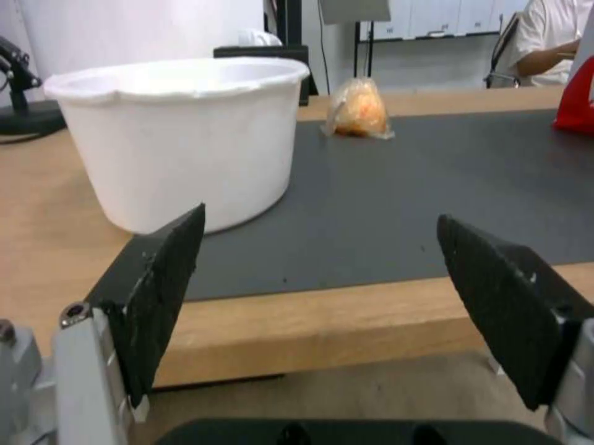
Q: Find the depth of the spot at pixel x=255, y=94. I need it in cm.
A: About 22.4 cm.
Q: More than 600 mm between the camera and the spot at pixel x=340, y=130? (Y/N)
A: N.
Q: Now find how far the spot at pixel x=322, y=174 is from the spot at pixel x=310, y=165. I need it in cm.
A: About 2.6 cm.
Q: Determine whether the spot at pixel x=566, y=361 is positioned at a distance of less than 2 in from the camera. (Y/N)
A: N.
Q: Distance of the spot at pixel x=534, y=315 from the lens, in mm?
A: About 78 mm.
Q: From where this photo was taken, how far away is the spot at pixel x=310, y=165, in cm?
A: About 37.2 cm.
